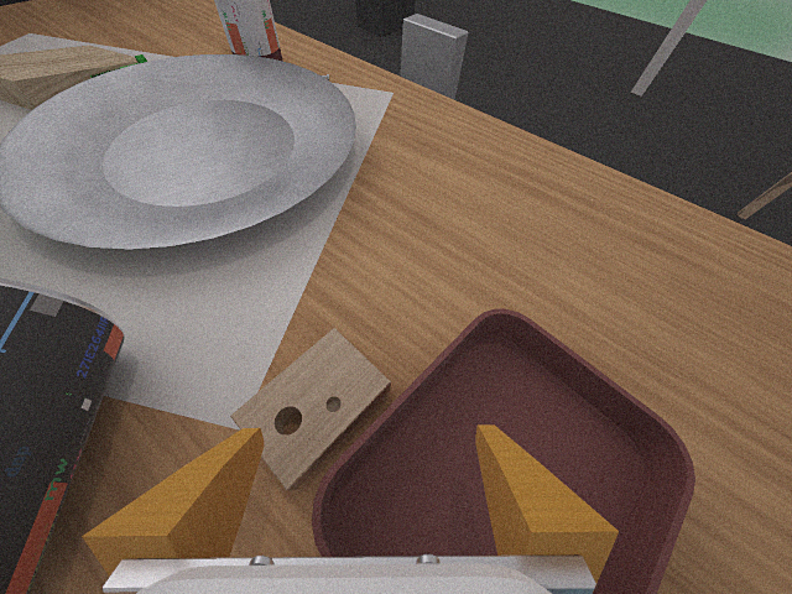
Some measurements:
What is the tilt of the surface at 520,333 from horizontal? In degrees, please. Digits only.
90
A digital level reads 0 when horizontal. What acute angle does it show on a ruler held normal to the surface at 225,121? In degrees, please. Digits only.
90
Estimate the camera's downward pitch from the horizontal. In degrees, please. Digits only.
58
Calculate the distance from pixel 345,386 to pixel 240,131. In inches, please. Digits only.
10.2
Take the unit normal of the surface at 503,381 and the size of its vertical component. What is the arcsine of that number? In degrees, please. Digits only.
90
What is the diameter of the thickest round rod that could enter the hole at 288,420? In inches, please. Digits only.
0.5
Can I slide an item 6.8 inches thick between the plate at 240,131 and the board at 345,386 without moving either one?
nope
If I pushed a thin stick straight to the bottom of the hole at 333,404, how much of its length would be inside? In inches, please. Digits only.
0.2
